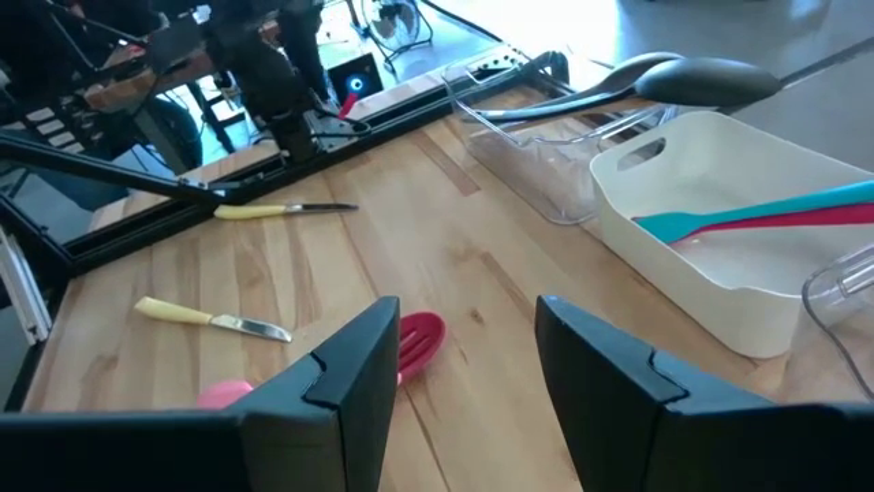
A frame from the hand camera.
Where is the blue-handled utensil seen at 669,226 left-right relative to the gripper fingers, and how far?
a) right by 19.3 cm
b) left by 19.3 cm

a

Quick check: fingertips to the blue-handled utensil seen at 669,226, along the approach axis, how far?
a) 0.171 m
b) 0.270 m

b

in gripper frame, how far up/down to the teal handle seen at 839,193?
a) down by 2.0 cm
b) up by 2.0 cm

a

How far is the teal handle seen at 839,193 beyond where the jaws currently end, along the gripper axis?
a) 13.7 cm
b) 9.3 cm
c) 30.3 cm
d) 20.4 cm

d

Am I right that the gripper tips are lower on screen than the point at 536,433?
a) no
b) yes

a

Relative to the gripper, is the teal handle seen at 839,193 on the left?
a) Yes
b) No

b

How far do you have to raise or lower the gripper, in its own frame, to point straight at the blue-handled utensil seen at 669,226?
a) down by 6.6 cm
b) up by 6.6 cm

a

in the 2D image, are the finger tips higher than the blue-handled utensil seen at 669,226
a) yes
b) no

b

